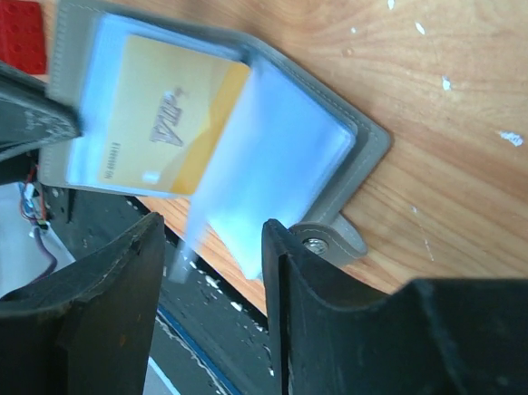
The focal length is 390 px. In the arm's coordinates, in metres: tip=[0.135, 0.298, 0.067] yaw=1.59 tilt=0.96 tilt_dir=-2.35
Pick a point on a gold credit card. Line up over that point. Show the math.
Gold credit card: at (179, 86)
Spot straight below the gripper: (275, 199)
Gap right in the image ~ -0.032 m
Gap up in the image ~ 0.050 m
Image right, in the arm's axes = (cos(yaw), sin(yaw)) = (cos(1.59), sin(1.59)) = (-0.019, 1.000)
Image up, in the arm's axes = (-sin(yaw), cos(yaw)) = (-1.000, -0.019)
Move = gap right * image right + gap up * image up = -0.032 * (-0.019, 1.000) + 0.050 * (-1.000, -0.019) = (-0.049, -0.033) m
Goal = tip + move = (0.135, 0.298) + (-0.049, -0.033) = (0.086, 0.265) m
Length of the move = sqrt((-0.049)**2 + (-0.033)**2) = 0.059 m
Lined up before moving (within 0.02 m)? 0.059 >= 0.02, so no
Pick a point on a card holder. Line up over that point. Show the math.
Card holder: at (326, 231)
Spot straight below the gripper: (275, 199)
Gap right in the image ~ 0.022 m
Gap up in the image ~ -0.011 m
Image right, in the arm's axes = (cos(yaw), sin(yaw)) = (cos(1.59), sin(1.59)) = (-0.019, 1.000)
Image up, in the arm's axes = (-sin(yaw), cos(yaw)) = (-1.000, -0.019)
Move = gap right * image right + gap up * image up = 0.022 * (-0.019, 1.000) + (-0.011) * (-1.000, -0.019) = (0.011, 0.022) m
Goal = tip + move = (0.135, 0.298) + (0.011, 0.022) = (0.146, 0.320) m
Length of the move = sqrt(0.011**2 + 0.022**2) = 0.025 m
Lined up before moving (within 0.02 m)? 0.025 >= 0.02, so no
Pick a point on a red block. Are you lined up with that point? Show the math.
Red block: at (5, 18)
Spot straight below the gripper: (275, 199)
Gap right in the image ~ -0.277 m
Gap up in the image ~ 0.103 m
Image right, in the arm's axes = (cos(yaw), sin(yaw)) = (cos(1.59), sin(1.59)) = (-0.019, 1.000)
Image up, in the arm's axes = (-sin(yaw), cos(yaw)) = (-1.000, -0.019)
Move = gap right * image right + gap up * image up = -0.277 * (-0.019, 1.000) + 0.103 * (-1.000, -0.019) = (-0.098, -0.279) m
Goal = tip + move = (0.135, 0.298) + (-0.098, -0.279) = (0.037, 0.019) m
Length of the move = sqrt((-0.098)**2 + (-0.279)**2) = 0.296 m
Lined up (within 0.02 m)? 0.296 >= 0.02, so no
